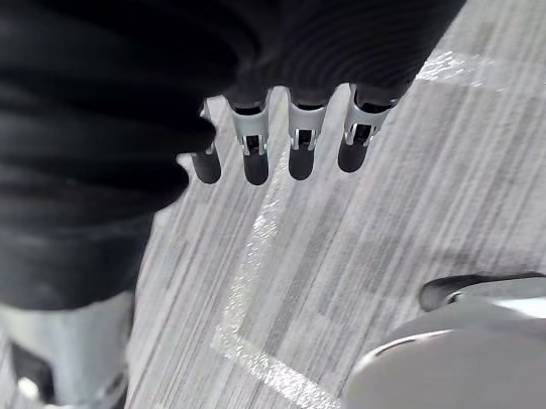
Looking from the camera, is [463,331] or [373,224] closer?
[463,331]

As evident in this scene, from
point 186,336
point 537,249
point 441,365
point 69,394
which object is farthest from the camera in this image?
point 186,336

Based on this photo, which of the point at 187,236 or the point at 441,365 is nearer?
the point at 441,365

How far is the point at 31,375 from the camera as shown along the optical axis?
0.189ft

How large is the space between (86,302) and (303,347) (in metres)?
0.570

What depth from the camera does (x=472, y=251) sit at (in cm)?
49.8

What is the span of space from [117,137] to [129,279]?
31 millimetres

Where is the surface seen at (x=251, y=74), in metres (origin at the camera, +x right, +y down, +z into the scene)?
(-0.005, -0.033, 0.079)

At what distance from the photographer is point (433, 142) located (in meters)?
0.543

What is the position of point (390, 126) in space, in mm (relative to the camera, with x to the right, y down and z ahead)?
(206, -137, 570)

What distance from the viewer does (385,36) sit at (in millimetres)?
72

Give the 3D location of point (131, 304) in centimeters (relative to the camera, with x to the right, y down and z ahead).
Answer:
(-3.3, 2.3, 6.7)

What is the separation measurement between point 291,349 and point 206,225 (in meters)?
0.314

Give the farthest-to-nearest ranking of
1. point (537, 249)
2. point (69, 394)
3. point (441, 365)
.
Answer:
point (537, 249) → point (441, 365) → point (69, 394)

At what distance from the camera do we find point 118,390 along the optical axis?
7.0cm

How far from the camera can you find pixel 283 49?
0.071 metres

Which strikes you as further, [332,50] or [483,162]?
[483,162]

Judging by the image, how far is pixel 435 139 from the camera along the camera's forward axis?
54.2 cm

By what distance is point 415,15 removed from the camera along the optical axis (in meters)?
0.067

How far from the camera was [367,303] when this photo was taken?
0.533m

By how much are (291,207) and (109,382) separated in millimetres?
549

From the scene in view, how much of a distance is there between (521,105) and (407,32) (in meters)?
0.576

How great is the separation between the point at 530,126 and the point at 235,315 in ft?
1.963
